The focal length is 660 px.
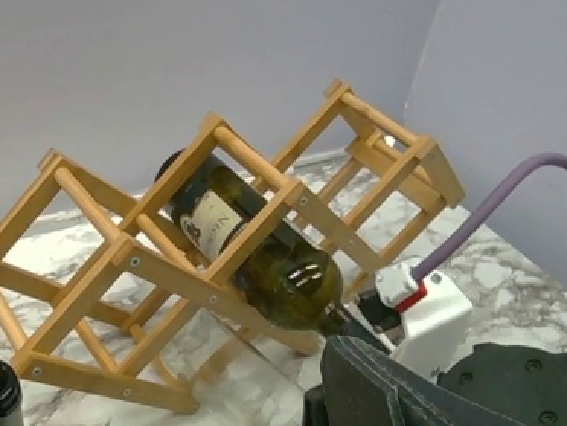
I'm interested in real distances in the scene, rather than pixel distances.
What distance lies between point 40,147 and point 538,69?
0.627m

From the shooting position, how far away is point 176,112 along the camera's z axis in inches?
33.02

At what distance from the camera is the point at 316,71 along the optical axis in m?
0.941

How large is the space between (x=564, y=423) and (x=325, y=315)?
10.85 inches

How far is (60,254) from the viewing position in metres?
0.751

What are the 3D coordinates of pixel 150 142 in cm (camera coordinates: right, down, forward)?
(-17.2, -9.0, 84.3)

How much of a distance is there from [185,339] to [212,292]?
18.9cm

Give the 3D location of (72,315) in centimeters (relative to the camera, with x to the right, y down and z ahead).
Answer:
(-14.4, 6.9, 43.3)

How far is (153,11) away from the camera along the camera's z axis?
73.7cm

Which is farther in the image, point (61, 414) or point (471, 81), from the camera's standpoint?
point (471, 81)

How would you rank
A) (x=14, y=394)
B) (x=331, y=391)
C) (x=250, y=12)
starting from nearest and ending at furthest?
(x=331, y=391)
(x=14, y=394)
(x=250, y=12)

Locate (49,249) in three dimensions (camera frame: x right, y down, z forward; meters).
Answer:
(-0.278, 0.042, 0.753)

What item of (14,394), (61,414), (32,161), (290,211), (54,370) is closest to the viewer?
(14,394)

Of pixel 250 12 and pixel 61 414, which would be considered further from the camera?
pixel 250 12

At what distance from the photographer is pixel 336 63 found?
954mm

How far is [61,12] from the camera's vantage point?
672 millimetres

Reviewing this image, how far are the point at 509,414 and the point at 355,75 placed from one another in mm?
768

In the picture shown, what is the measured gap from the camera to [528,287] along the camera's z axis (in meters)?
0.864

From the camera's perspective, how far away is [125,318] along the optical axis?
65.3 centimetres

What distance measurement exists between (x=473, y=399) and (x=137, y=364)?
0.307 meters

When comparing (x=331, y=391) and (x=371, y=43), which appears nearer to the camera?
(x=331, y=391)

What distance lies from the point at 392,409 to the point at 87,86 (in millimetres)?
698

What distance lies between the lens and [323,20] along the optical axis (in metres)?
0.895
